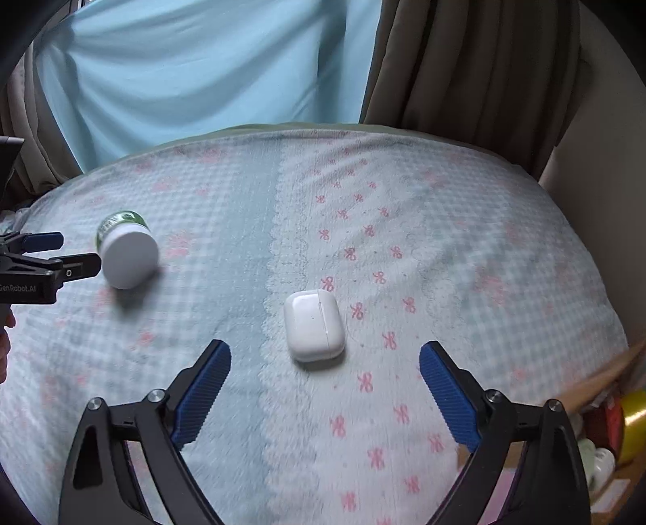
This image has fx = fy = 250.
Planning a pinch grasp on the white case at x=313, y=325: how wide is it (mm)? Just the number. 46
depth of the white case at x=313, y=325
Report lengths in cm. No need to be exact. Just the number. 19
